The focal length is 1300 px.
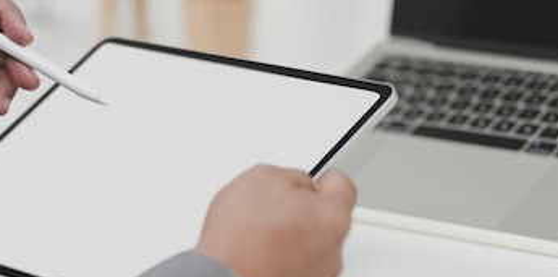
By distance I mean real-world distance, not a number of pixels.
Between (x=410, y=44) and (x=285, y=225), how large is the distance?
58cm

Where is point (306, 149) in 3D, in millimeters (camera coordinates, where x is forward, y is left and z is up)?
(764, -16, -7)

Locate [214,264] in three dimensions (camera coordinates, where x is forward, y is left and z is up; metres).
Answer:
(0.62, 0.03, -0.06)

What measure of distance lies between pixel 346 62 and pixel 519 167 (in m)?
0.85

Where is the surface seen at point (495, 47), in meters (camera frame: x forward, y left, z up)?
(1.17, -0.19, 0.08)

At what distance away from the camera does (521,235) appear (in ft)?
2.81

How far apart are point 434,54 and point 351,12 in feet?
2.02

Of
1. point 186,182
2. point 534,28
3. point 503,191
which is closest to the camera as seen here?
point 186,182

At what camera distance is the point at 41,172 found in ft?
2.74

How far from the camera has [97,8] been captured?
7.05 feet

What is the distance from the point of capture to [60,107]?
2.95 ft

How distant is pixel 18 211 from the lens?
806mm

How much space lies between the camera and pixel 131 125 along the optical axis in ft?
2.76

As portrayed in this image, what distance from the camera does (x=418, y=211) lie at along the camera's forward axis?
2.96ft

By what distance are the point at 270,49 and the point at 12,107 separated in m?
0.70

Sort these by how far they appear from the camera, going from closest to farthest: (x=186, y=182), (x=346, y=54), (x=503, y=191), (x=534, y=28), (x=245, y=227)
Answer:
1. (x=245, y=227)
2. (x=186, y=182)
3. (x=503, y=191)
4. (x=534, y=28)
5. (x=346, y=54)

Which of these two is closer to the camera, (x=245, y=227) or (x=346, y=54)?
(x=245, y=227)

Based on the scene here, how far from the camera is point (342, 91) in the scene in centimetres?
79

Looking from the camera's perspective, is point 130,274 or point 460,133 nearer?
point 130,274

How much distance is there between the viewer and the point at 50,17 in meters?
2.17

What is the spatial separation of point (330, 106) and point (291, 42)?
1.10 metres

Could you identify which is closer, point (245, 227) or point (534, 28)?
point (245, 227)

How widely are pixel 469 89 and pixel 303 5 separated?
30.7 inches
